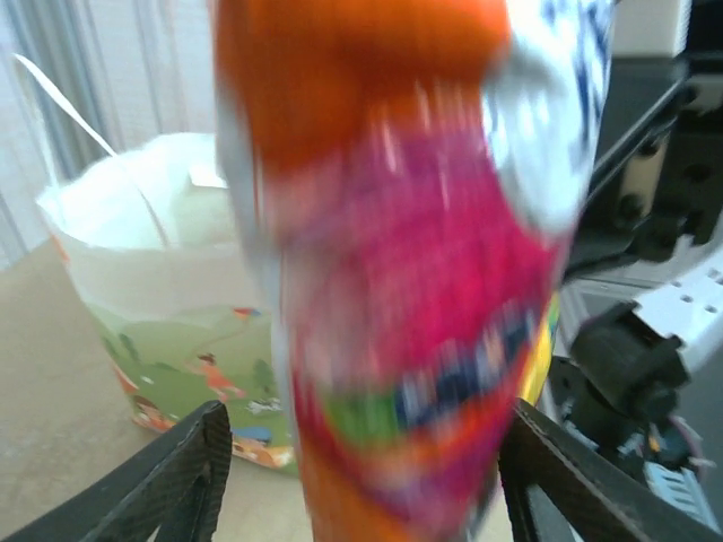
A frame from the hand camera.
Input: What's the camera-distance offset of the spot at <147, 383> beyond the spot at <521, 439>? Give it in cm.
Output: 25.9 centimeters.
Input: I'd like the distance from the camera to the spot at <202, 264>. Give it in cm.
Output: 26.4 centimeters.
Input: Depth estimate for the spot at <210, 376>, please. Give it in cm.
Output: 31.4 centimeters.
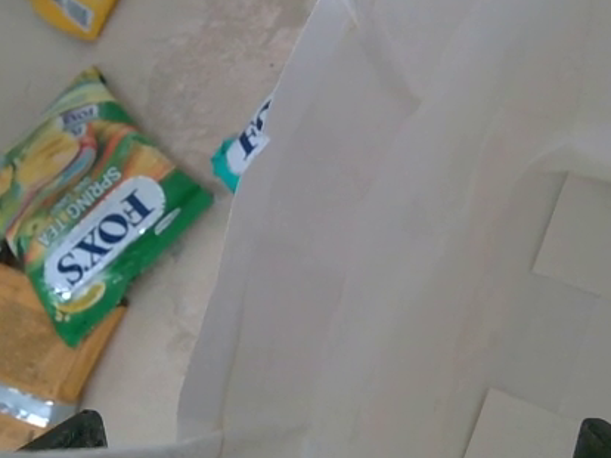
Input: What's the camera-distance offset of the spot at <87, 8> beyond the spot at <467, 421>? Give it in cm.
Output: 15.2 centimeters.
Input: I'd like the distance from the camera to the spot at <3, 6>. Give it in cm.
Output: 52.0 centimeters.
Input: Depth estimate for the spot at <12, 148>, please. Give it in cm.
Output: 43.8 centimeters.
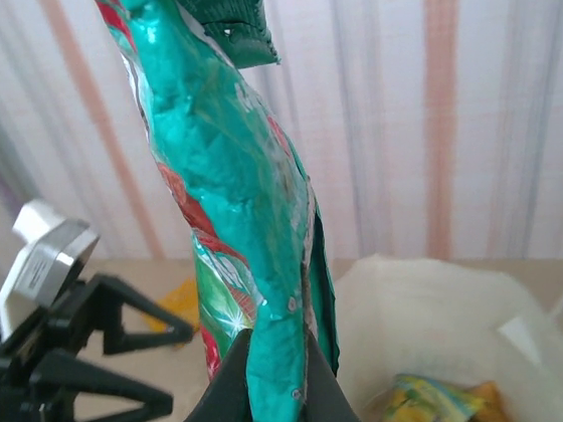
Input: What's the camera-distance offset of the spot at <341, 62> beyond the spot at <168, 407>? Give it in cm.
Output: 37.3 centimeters.
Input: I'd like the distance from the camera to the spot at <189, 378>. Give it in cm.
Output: 62.3 centimeters.
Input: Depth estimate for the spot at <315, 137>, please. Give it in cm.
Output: 68.6 centimeters.
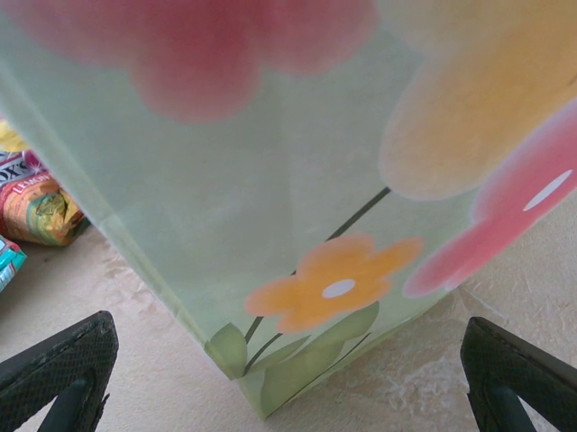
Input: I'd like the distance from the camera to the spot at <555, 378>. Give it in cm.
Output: 6.7 centimeters.
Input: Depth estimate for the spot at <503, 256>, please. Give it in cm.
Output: 17.0 centimeters.
